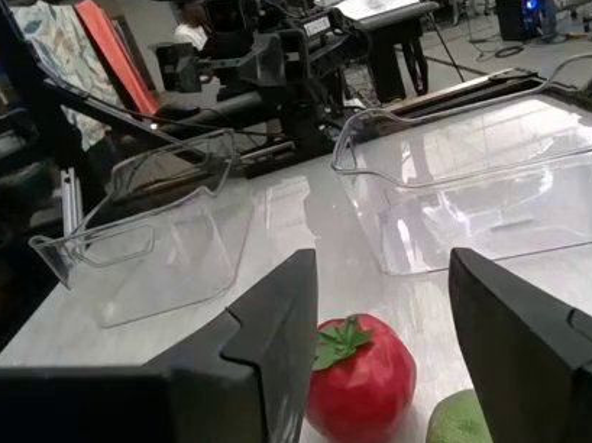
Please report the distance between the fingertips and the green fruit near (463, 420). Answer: 0.142 m
